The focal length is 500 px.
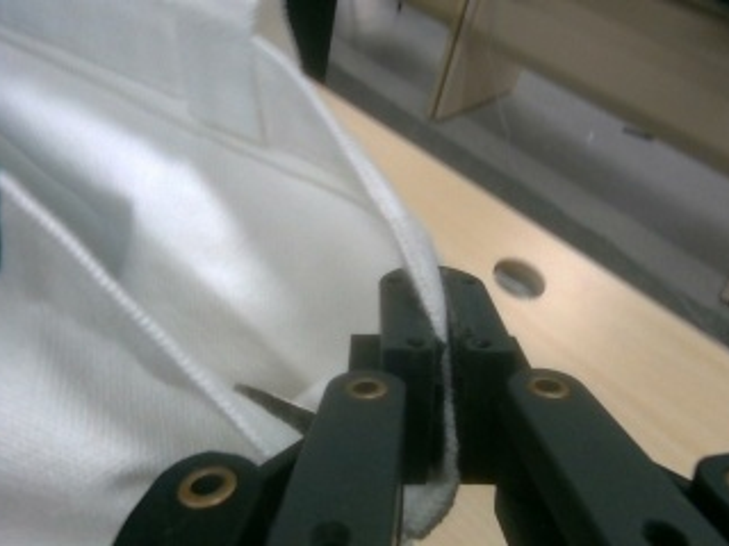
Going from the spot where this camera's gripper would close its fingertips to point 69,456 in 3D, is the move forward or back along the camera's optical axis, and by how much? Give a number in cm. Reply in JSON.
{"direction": "forward", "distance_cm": 4.4}

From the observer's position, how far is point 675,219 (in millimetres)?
1775

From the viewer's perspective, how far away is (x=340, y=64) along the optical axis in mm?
2130

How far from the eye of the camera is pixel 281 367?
0.18m

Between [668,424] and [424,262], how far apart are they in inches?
14.23

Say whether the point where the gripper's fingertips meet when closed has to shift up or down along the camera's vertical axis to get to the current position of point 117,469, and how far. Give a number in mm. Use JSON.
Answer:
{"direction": "down", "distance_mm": 55}

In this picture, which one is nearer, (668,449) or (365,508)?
(365,508)

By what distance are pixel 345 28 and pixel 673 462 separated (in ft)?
8.04

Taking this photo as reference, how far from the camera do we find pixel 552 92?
2.31 meters

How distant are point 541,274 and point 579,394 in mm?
412

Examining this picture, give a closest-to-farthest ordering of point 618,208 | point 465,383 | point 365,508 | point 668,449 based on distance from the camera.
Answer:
point 365,508 < point 465,383 < point 668,449 < point 618,208

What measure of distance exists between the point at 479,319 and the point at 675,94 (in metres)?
1.57

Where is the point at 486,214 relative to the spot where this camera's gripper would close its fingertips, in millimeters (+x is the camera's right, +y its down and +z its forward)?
(112, -66, 389)

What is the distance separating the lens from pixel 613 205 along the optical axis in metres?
1.77

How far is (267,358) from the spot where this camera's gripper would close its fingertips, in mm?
89

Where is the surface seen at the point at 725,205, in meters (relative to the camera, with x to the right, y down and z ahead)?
(1.429, -0.266, 1.901)

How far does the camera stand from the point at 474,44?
1712 mm

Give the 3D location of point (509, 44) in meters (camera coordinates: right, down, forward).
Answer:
(0.472, -0.746, 1.593)

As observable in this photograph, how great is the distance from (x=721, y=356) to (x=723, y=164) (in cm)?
118.5

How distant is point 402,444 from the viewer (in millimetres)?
60

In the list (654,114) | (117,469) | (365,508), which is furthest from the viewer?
(654,114)

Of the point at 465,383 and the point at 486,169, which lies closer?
the point at 465,383

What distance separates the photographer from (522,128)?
203.0 cm

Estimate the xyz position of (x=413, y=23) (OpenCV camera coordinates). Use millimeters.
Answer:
(257, -1304, 2570)

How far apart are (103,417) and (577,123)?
2.33 metres

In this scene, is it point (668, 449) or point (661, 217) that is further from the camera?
point (661, 217)

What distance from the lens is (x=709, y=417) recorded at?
0.38m
